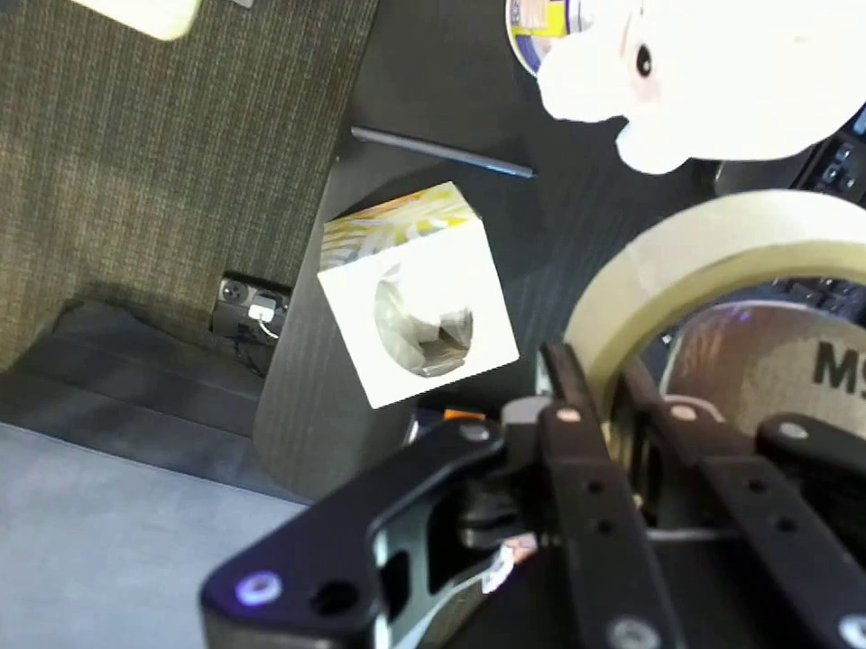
**Question:** Which of these two is further from the camera: the tape roll located at (x=754, y=237), the box located at (x=409, y=282)?
**Answer:** the box

**Question:** Quick one: is the box located at (x=409, y=282) under 70 millimeters wide? Write 1 for yes and 0 for no.
**Answer:** 0

**Question:** Length of the straight line joining the tape roll located at (x=754, y=237) and the box located at (x=409, y=282)? Measure in millimeters.
**Answer:** 342 millimeters

